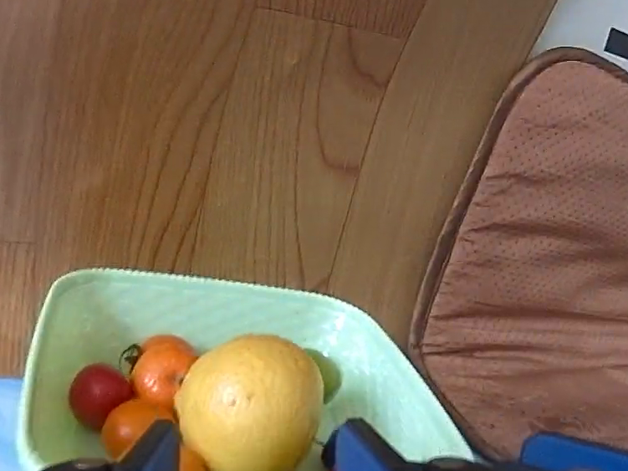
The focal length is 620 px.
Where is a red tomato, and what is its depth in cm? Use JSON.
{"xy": [98, 394], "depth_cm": 26.4}
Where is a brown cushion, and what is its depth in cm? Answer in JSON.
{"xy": [587, 265], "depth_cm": 43.2}
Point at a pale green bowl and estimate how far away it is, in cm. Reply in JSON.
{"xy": [103, 317], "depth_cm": 31.6}
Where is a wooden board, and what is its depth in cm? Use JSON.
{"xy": [84, 7], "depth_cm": 25.3}
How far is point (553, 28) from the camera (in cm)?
34.1
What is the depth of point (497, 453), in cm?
32.7
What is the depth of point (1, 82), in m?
0.263
